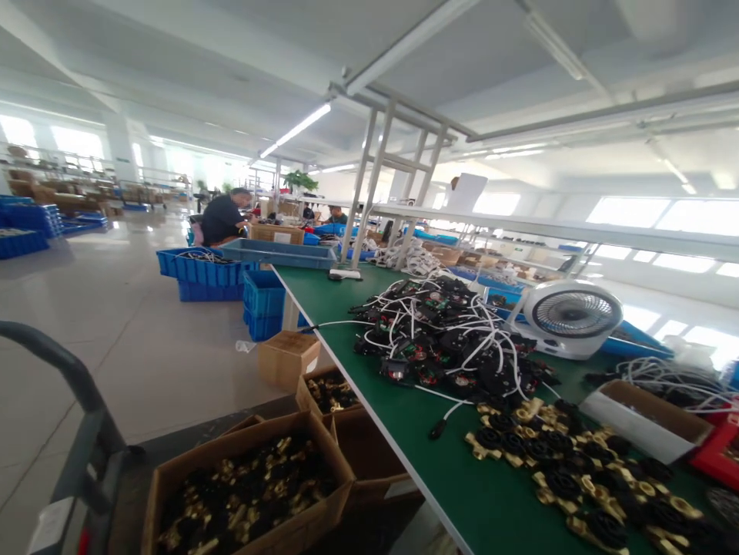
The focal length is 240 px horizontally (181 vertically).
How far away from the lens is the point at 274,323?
1.57 meters

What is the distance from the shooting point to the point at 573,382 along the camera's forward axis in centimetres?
66.1

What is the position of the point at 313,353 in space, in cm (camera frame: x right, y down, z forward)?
(-26.9, 48.9, 113.7)

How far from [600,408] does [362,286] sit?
45.07 inches

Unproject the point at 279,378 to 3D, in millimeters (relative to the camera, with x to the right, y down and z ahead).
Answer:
(-421, 629, 1090)

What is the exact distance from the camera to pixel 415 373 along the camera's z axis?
50.1cm

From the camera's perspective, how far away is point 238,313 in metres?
1.94

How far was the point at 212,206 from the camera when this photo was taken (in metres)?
2.28

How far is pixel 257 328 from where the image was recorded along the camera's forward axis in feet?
5.14

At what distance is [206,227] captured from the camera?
2.37m

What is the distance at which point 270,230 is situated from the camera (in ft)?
5.20

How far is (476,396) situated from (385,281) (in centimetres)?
107.1

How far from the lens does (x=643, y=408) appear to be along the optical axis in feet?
1.58

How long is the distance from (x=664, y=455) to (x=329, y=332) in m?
0.67

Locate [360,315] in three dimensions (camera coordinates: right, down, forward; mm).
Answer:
(-28, 151, 700)
